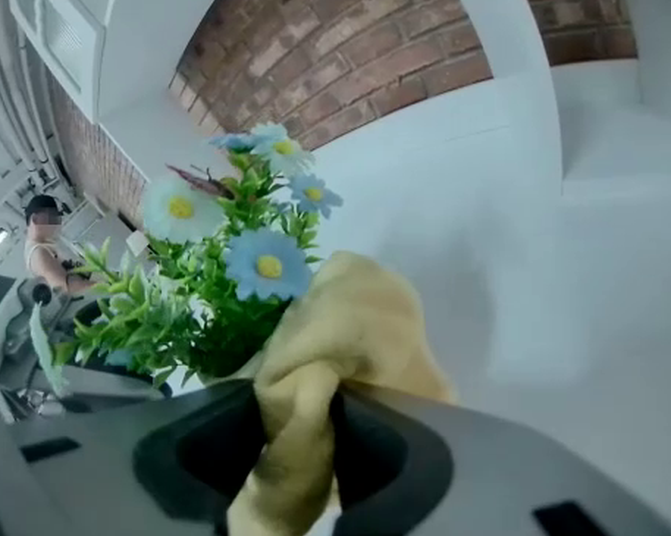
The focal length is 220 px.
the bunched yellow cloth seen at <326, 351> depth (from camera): 9 cm
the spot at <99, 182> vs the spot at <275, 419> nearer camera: The spot at <275, 419>
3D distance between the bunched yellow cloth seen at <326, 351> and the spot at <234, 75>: 72 cm
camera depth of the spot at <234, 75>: 45 cm
